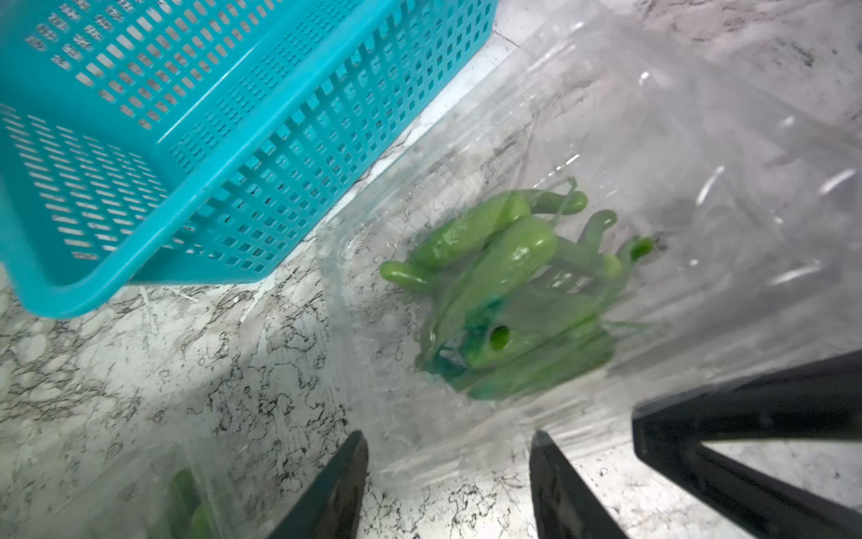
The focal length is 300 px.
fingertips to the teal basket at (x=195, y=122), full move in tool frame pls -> Should be 9.1 inches to the left, 3.1 inches up and 10.0 inches forward.
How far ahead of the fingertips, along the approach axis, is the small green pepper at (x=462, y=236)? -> Estimated 3.4 inches.
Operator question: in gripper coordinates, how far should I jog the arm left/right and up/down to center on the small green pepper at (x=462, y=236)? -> The sideways and vertical offset from the gripper's axis to the small green pepper at (x=462, y=236) is 0.5 inches to the right and 1.3 inches up.
